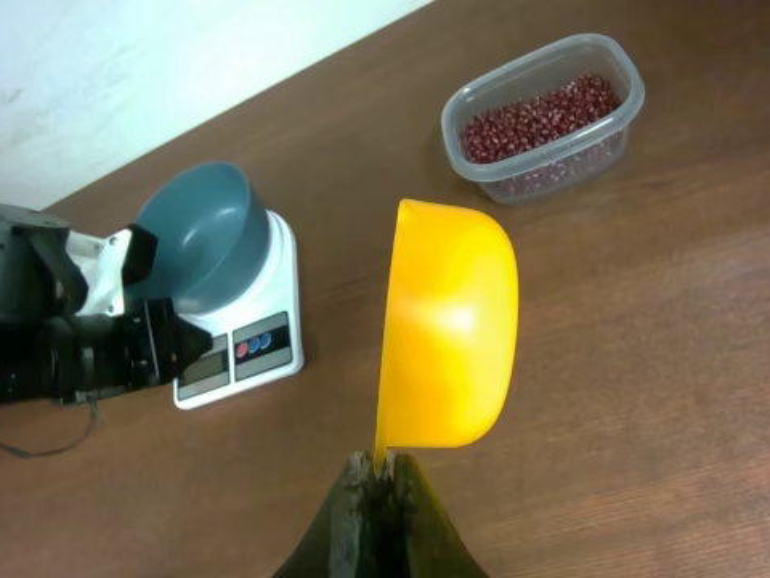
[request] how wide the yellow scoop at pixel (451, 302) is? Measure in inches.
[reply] 1.0
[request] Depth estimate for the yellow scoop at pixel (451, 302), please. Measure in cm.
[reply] 9.6
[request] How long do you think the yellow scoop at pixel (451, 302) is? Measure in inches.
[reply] 1.9
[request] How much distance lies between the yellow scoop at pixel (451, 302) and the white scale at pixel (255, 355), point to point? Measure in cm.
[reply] 44.7
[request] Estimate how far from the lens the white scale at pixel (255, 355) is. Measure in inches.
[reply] 20.3
